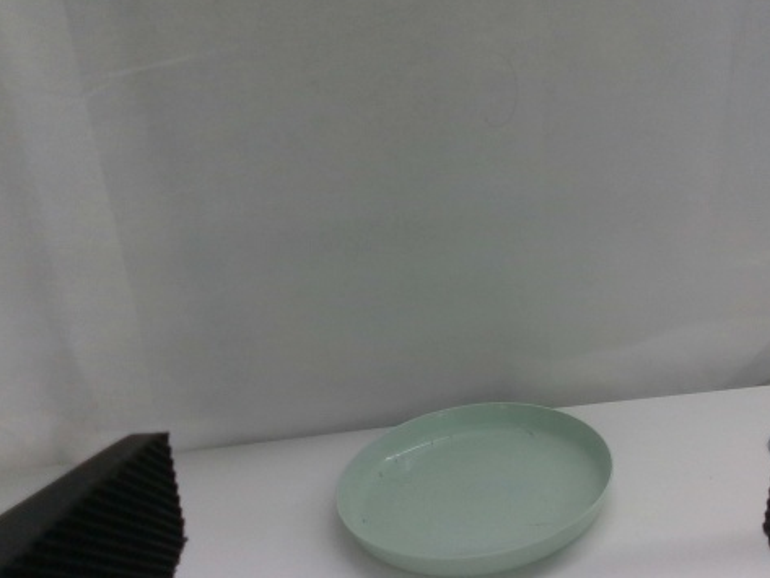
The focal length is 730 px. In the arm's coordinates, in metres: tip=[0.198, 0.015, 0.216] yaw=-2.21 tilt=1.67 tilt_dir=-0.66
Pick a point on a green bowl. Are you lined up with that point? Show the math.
Green bowl: at (474, 489)
Going straight down, the gripper lands: below the picture
Gap right in the picture ≈ -0.013 m
Gap up in the picture ≈ 0.351 m
Picture right, in the arm's axes = (cos(yaw), sin(yaw)) = (cos(-2.21), sin(-2.21)) = (-0.597, -0.803)
Picture up, in the arm's axes = (-sin(yaw), cos(yaw)) = (0.803, -0.597)
Move = gap right * picture right + gap up * picture up = -0.013 * (-0.597, -0.803) + 0.351 * (0.803, -0.597) = (0.290, -0.199) m
Goal = tip + move = (0.198, 0.015) + (0.290, -0.199) = (0.488, -0.184) m
Distance to move = sqrt(0.290^2 + (-0.199)^2) = 0.352 m
Lined up (within 0.02 m)? 0.352 >= 0.02, so no
